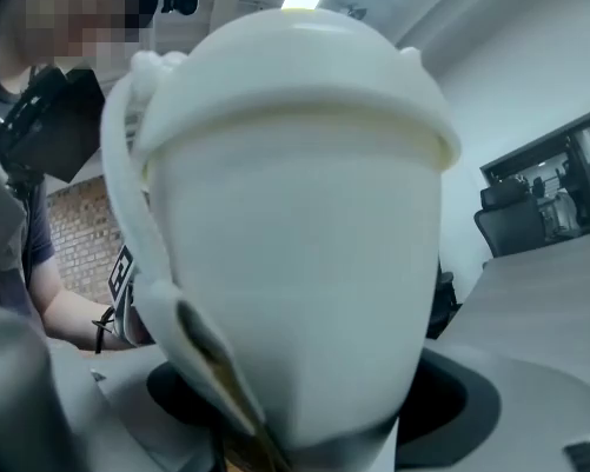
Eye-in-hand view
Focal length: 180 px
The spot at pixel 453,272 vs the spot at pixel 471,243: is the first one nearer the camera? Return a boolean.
False
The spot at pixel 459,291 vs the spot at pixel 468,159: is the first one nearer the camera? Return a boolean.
False
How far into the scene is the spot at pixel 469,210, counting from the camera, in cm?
116.1 cm.
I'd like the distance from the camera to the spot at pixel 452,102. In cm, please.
103.3 cm.
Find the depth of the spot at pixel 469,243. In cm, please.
120.5 cm.
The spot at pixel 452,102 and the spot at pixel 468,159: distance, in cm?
57.0 cm.
